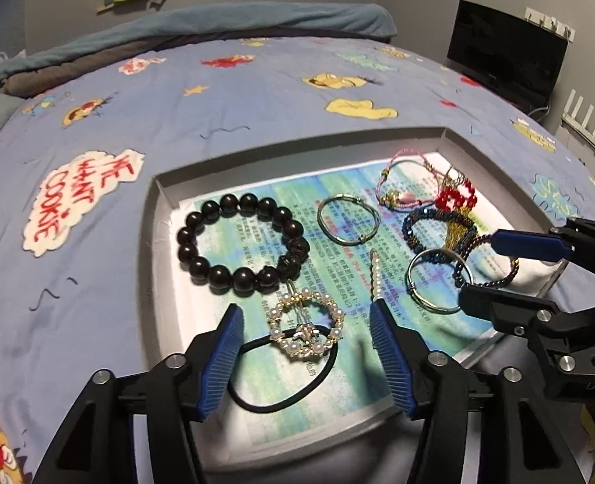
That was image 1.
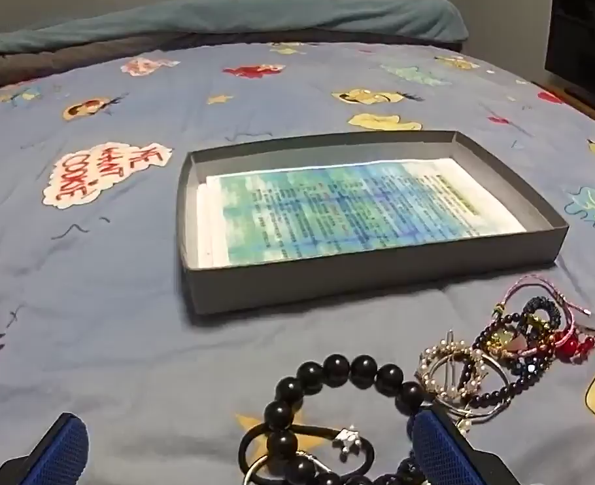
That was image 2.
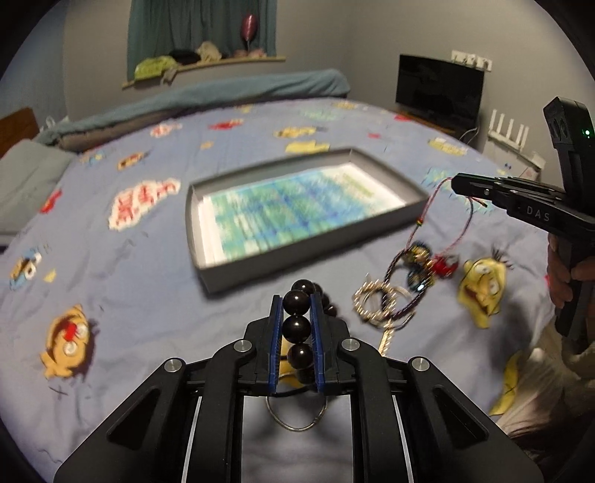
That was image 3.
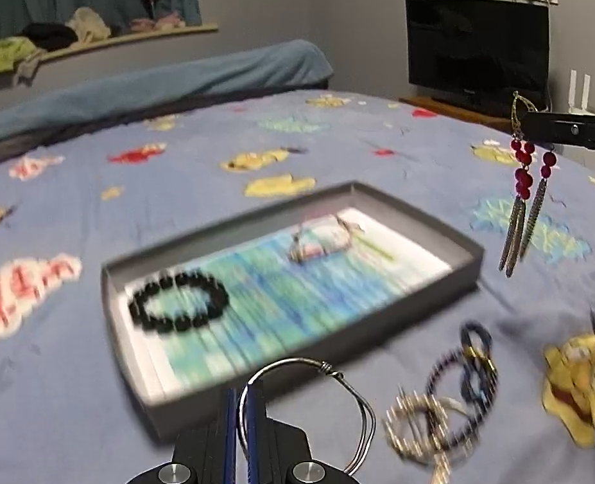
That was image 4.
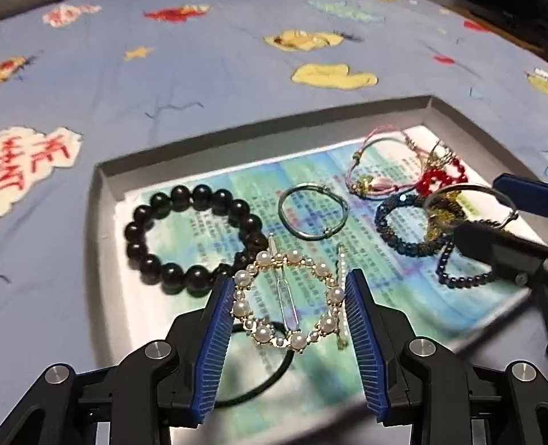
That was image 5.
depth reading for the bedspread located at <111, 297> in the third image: 7.7 inches.
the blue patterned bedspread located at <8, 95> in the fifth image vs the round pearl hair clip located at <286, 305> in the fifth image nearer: The round pearl hair clip.
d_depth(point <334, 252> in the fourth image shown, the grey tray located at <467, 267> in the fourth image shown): 3.3 inches.
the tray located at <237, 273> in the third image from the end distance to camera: 8.1 inches.
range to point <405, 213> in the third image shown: 10.2 inches.
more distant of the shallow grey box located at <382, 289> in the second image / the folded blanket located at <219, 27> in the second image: The folded blanket.
